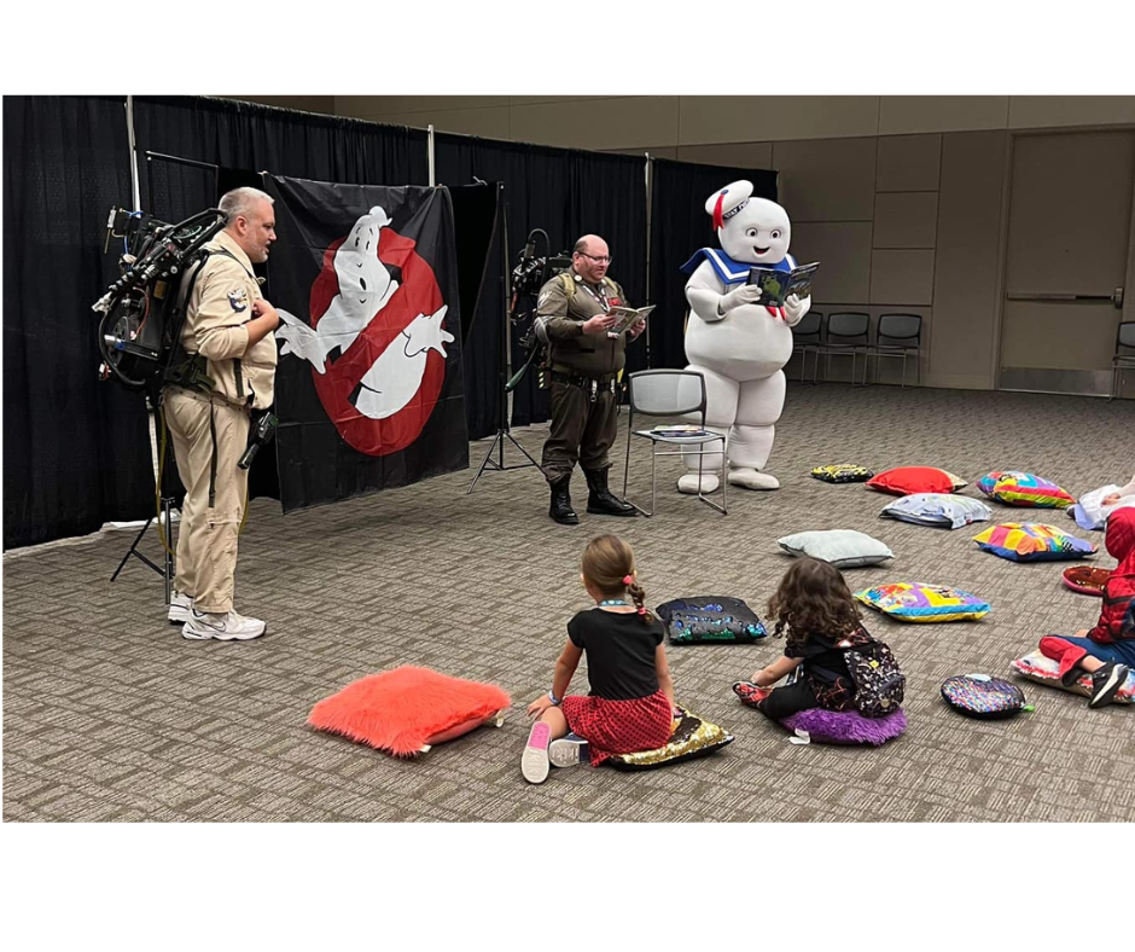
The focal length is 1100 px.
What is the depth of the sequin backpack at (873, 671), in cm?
319.5
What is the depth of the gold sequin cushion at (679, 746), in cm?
300.0
